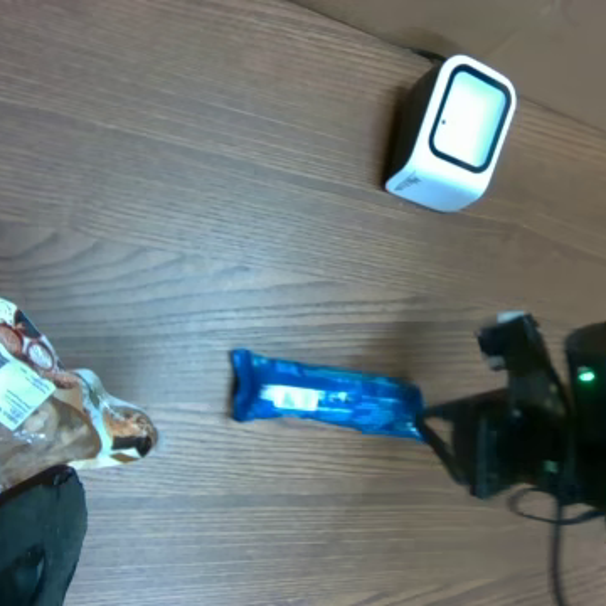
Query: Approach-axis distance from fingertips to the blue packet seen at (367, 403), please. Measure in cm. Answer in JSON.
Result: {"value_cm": 33.3}
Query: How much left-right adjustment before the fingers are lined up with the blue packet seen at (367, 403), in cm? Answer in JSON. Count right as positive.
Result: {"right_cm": 0.2}
